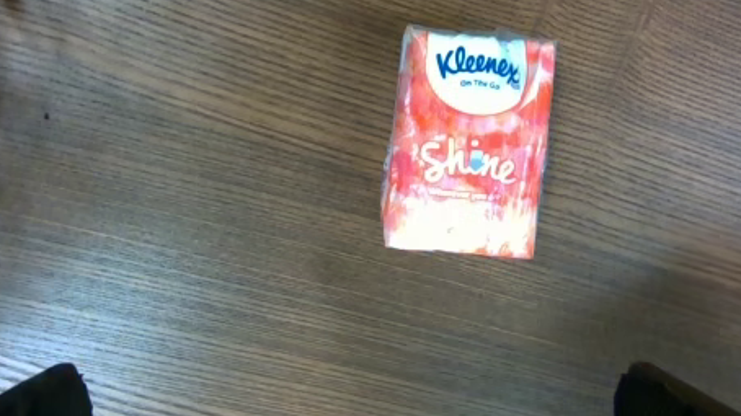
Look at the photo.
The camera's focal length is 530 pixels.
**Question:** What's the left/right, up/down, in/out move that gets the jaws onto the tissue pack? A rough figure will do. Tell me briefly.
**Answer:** Estimate: 39 mm right, 14 mm up and 95 mm forward.

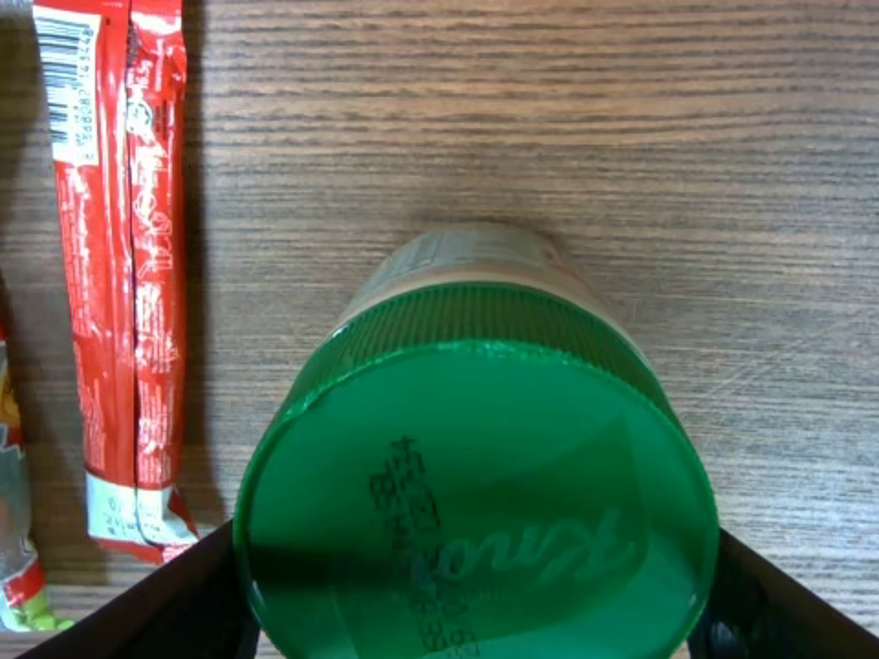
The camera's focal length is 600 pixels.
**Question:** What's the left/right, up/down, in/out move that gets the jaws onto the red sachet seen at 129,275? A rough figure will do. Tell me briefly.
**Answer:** Estimate: 85 mm left, 23 mm up and 64 mm forward.

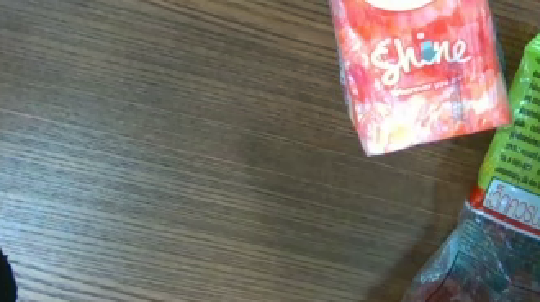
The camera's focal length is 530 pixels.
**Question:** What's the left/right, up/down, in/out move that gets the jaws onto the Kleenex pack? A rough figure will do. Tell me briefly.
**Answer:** Estimate: 45 mm right, 12 mm up and 96 mm forward.

